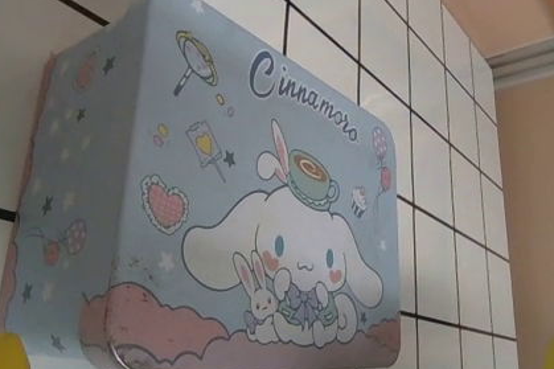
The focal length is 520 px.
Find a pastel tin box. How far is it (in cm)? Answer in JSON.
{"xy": [205, 230], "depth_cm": 17.4}
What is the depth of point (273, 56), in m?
0.219
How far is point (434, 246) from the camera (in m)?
0.509
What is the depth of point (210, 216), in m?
0.176
